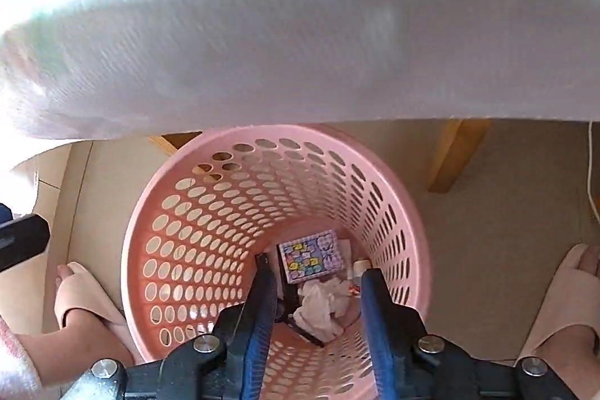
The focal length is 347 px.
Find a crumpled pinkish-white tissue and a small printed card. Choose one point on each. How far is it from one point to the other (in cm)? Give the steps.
Crumpled pinkish-white tissue: pixel (322, 307), depth: about 41.2 cm
Small printed card: pixel (310, 255), depth: about 42.6 cm
Offset in the image plane: about 6.5 cm
Depth offset = 42.6 - 41.2 = 1.4 cm
Total distance = sqrt(offset in the image plane^2 + depth offset^2) = sqrt(6.5^2 + 1.4^2) = 6.6 cm
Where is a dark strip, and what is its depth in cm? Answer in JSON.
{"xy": [299, 326], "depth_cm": 41.7}
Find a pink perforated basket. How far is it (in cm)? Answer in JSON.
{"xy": [185, 260], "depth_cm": 32.9}
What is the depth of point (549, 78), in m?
0.049
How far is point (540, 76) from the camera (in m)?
0.049
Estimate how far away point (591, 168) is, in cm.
40.7
